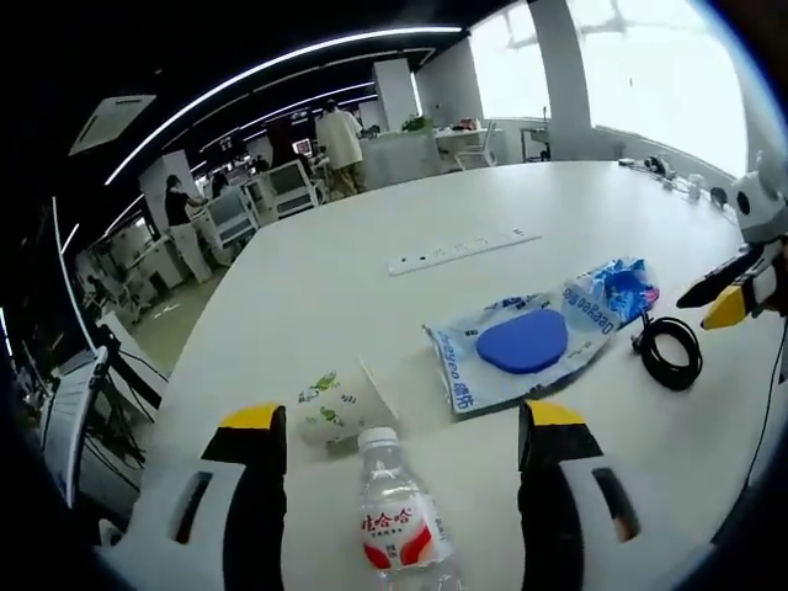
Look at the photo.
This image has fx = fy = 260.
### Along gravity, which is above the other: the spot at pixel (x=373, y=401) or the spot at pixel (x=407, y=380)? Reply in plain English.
It's the spot at pixel (x=373, y=401).

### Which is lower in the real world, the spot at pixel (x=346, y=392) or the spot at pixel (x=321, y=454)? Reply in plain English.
It's the spot at pixel (x=321, y=454).

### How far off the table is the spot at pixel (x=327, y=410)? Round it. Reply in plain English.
It's 5 cm up.

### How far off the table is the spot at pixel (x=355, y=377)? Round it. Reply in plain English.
It's 6 cm up.

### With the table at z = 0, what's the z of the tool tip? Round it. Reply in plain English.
The tips are 11 cm up.

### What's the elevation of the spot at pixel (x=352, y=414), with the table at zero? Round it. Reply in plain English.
Its height is 5 cm.

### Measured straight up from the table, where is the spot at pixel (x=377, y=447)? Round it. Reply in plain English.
It's 4 cm up.

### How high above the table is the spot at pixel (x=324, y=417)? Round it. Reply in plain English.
It's 5 cm up.

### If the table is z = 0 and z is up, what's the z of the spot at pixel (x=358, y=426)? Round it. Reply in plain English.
It's 4 cm up.

